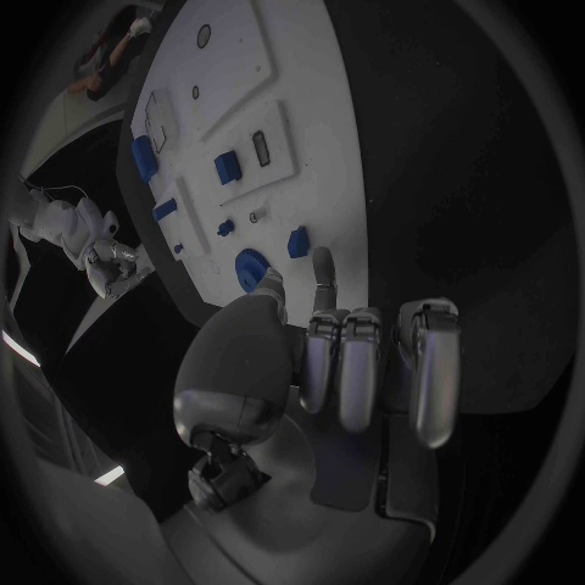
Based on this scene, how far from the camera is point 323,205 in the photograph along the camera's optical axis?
13.0 centimetres

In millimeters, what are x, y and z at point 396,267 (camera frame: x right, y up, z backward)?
(89, 18, -131)

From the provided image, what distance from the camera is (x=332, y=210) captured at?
0.423ft

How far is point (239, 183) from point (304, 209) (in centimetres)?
6.8

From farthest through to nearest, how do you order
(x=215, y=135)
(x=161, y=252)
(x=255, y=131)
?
(x=161, y=252) → (x=215, y=135) → (x=255, y=131)

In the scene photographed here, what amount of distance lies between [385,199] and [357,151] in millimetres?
35

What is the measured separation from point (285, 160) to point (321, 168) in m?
0.028

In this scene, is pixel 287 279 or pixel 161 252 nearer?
pixel 287 279

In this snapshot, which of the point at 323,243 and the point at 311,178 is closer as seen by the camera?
the point at 311,178

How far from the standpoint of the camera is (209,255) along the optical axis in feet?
0.838

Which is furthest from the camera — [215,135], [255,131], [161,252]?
[161,252]

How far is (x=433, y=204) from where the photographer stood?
90 millimetres

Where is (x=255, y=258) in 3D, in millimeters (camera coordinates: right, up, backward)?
(-48, 33, -192)

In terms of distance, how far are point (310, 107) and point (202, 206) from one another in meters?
0.176

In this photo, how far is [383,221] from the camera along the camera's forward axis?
0.117m

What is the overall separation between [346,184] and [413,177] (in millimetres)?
51

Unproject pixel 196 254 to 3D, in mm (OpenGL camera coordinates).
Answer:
(-166, 53, -247)

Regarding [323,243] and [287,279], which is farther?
[287,279]

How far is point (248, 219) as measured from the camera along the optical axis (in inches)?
6.95

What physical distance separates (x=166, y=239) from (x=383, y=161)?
1.253 ft

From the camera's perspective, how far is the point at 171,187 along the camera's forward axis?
7.35 inches

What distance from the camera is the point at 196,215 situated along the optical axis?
0.698 feet

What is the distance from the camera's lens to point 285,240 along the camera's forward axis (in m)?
0.169
